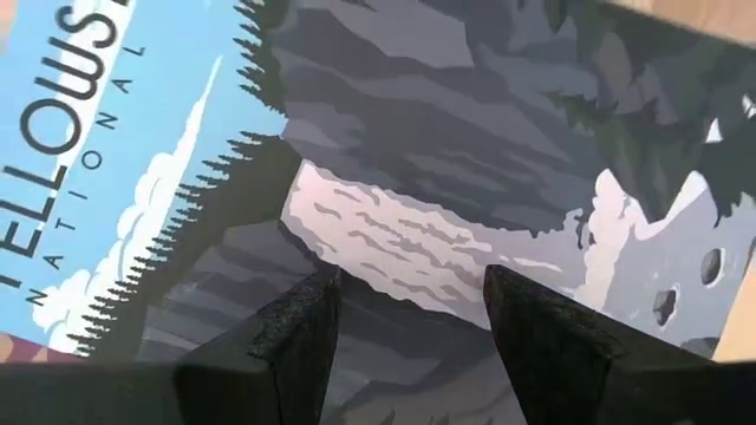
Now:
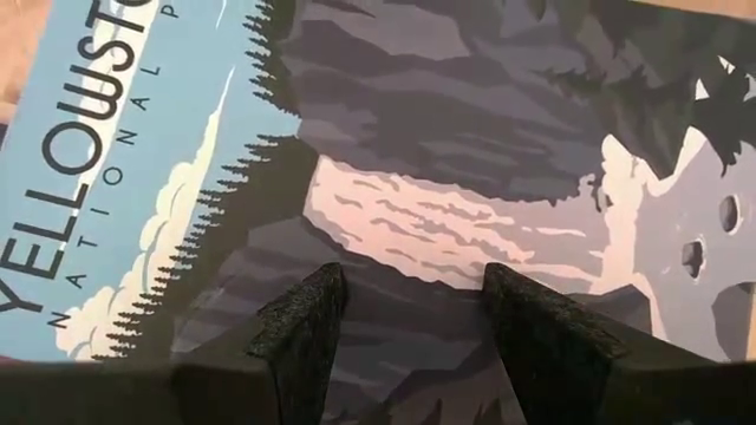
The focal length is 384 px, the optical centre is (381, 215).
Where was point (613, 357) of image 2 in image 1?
on the gripper
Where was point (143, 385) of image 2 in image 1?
on the gripper
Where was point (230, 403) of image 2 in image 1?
on the gripper
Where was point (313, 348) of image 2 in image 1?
on the gripper
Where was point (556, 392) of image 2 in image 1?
on the gripper
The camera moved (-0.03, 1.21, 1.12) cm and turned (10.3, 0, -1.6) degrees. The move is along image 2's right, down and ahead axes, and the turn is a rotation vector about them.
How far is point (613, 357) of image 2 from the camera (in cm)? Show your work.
In image 1: it moves with the camera, so can't triangulate
Depth by eye ≈ 5.9 cm
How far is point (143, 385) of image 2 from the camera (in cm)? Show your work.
In image 1: it moves with the camera, so can't triangulate
Depth by eye ≈ 3.5 cm
